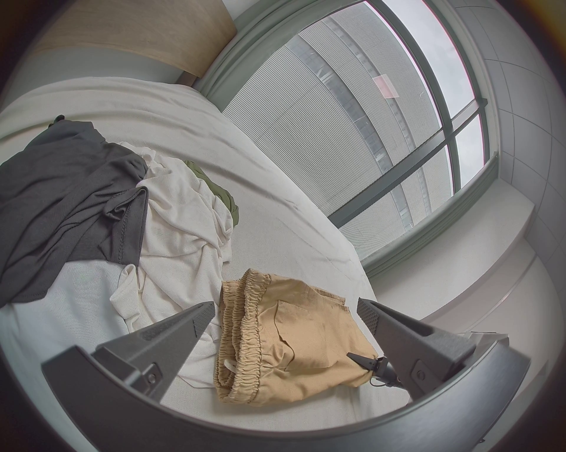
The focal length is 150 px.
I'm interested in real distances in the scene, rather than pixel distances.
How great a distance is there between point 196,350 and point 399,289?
2173 millimetres

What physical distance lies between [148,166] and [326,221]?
1.16m

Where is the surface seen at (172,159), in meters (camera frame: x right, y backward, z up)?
(-0.209, -0.237, 0.128)

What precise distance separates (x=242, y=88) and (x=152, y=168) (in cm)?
107.7

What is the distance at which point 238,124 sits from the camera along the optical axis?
0.95 m

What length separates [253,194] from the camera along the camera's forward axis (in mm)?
461

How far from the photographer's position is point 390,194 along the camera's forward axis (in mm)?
1261

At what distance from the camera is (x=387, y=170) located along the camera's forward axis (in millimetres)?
1228

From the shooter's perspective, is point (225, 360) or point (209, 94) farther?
point (209, 94)

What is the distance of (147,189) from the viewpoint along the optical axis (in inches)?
5.65

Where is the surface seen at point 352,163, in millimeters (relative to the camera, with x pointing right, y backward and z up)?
(595, -1180, 542)

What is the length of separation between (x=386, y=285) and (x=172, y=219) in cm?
223.5

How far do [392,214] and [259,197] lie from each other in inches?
59.37

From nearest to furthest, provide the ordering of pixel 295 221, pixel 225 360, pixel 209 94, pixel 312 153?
pixel 225 360, pixel 295 221, pixel 209 94, pixel 312 153

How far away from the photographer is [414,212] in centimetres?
136.4

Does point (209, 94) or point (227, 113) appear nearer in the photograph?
point (209, 94)

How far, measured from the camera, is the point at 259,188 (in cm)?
50.4

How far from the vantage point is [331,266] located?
625 millimetres

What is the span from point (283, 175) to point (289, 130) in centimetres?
37.7

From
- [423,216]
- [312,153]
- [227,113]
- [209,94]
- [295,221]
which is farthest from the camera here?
[423,216]

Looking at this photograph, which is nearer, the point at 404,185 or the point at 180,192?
the point at 180,192

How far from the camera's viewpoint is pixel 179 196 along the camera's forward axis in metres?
0.18

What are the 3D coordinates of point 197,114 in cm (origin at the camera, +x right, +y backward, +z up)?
(-35.1, -49.2, 46.4)
